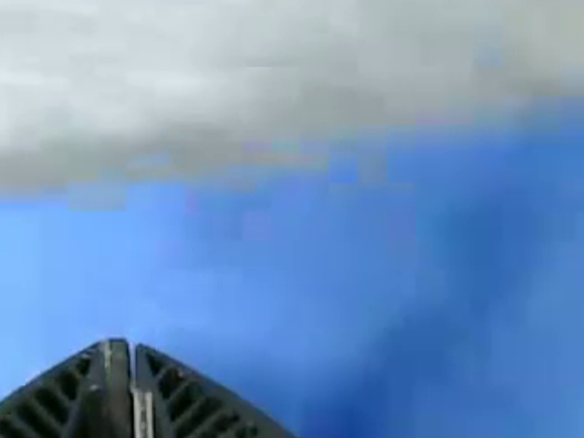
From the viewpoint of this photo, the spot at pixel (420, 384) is 17.7 centimetres away.
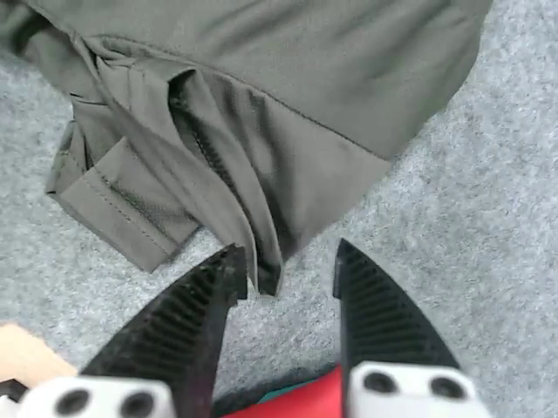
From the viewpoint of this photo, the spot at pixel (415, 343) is 8.7 centimetres away.
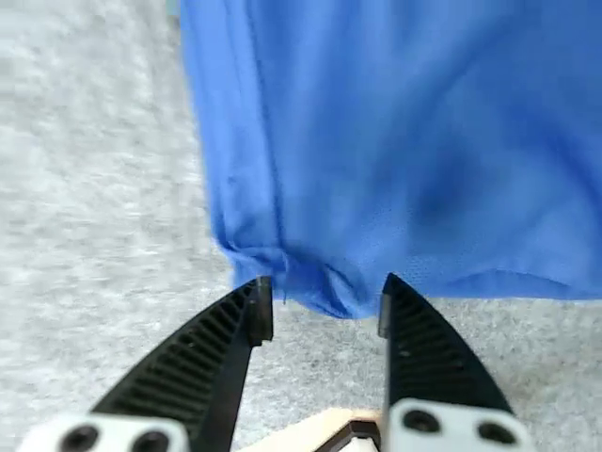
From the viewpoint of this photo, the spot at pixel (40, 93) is 13.3 centimetres away.
